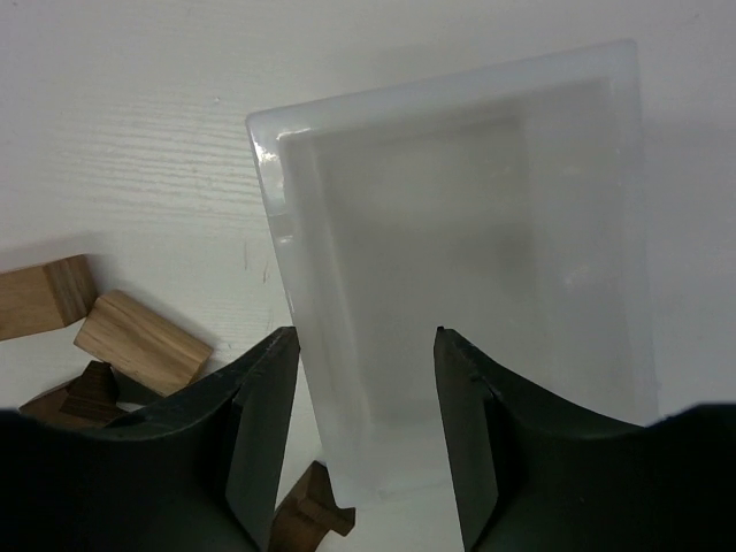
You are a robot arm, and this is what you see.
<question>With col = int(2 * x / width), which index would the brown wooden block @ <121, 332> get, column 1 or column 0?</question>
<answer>column 0</answer>
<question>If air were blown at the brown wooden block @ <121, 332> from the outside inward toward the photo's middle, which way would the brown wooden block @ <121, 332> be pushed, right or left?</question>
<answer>right</answer>
